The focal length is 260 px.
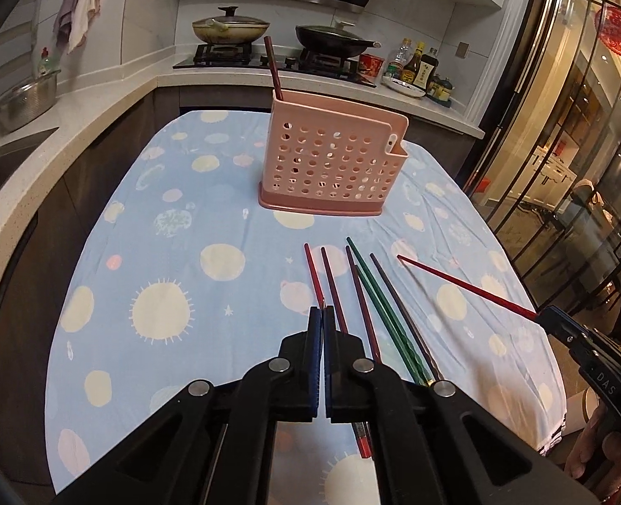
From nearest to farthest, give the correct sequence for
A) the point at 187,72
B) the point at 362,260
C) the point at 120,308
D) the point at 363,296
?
the point at 120,308 < the point at 363,296 < the point at 362,260 < the point at 187,72

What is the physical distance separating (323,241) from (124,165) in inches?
23.93

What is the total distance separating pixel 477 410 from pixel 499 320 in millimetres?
344

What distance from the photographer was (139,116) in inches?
22.14

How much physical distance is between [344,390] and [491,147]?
1291 millimetres

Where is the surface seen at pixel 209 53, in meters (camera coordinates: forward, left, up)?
(0.761, 0.419, 0.793)

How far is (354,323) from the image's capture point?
259 mm

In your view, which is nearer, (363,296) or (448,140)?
(363,296)

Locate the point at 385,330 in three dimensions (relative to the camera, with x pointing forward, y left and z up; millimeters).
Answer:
(261, -79, -83)

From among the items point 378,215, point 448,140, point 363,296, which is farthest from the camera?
point 448,140

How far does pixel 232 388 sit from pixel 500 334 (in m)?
0.365

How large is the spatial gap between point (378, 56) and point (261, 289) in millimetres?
1395

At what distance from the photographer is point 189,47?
91.3 centimetres

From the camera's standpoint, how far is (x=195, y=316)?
0.226m

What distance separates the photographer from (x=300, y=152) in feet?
0.951

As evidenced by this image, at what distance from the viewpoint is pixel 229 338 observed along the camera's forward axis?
0.726 feet

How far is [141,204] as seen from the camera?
298 mm

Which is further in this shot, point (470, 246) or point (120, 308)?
point (470, 246)

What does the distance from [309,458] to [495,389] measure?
23.0 centimetres

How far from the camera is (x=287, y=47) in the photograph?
102.2cm

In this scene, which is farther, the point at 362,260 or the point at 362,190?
the point at 362,190

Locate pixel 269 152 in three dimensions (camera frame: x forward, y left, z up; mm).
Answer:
(293, 50, 119)

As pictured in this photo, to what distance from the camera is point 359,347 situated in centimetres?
8.7
